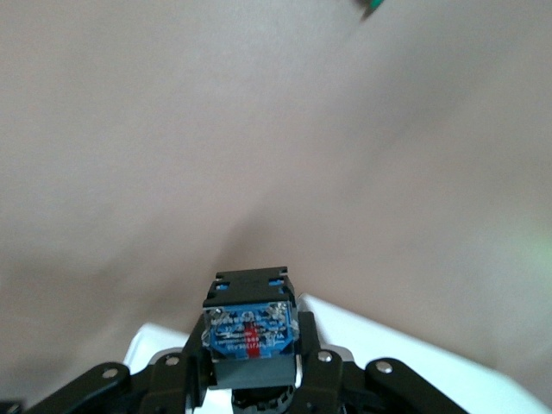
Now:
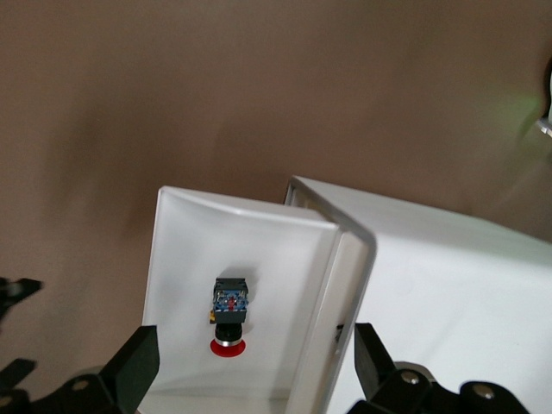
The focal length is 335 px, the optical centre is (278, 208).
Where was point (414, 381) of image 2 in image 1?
on the gripper
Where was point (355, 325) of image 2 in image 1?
on the gripper
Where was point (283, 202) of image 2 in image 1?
hidden
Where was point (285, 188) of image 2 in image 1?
hidden
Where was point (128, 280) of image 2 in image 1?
hidden
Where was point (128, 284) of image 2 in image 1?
hidden
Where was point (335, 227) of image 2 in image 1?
out of view
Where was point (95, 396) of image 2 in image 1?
on the gripper
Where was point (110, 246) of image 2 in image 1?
[67, 337]
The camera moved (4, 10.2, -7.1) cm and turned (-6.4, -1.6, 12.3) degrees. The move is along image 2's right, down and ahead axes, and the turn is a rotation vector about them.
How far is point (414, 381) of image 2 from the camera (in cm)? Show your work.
Match in image 1: it moves with the camera, so can't triangulate
Estimated depth ≈ 10.1 cm
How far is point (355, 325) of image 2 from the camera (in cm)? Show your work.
Match in image 1: it moves with the camera, so can't triangulate
Estimated depth ≈ 14.4 cm
